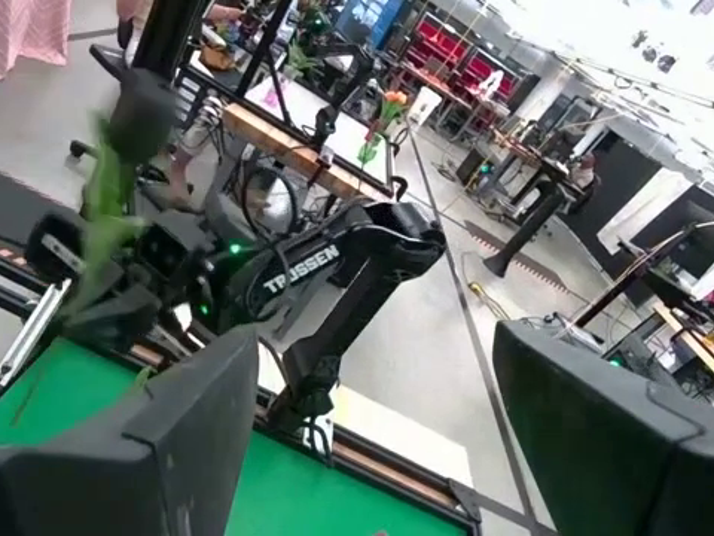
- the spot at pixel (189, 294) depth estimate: 1.5 feet
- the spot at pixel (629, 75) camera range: 18.0 feet
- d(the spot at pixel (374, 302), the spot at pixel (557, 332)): 12.7 feet
